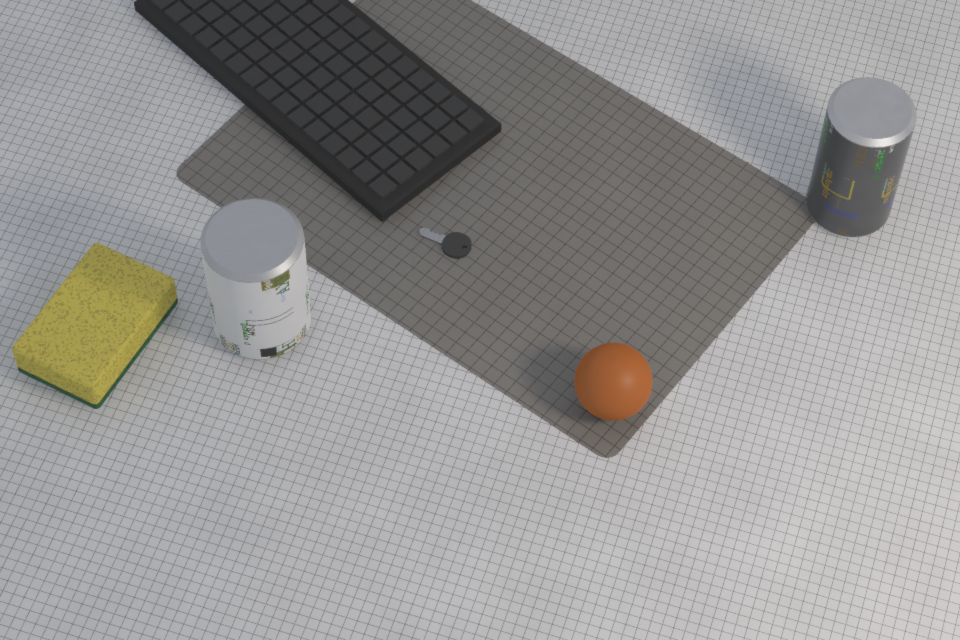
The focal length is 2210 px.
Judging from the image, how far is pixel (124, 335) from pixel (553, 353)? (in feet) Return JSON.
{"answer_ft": 1.0}
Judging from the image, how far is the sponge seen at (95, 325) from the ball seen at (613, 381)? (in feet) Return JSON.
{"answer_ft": 1.3}
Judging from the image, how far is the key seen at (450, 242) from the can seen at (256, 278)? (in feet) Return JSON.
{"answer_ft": 0.7}
